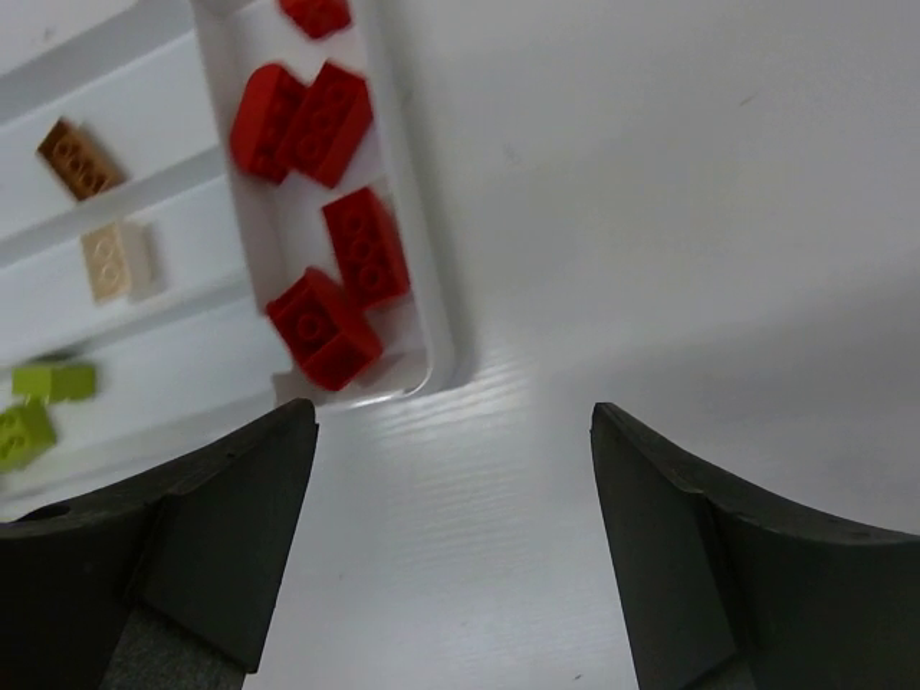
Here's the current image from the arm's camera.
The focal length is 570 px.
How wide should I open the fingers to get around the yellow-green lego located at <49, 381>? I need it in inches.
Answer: about 0.9 inches
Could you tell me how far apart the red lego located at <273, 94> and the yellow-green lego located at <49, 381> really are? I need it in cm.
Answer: about 22.4 centimeters
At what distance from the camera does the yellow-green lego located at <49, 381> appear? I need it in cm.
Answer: about 34.4 centimeters
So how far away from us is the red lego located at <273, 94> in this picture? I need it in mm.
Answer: about 312 millimeters
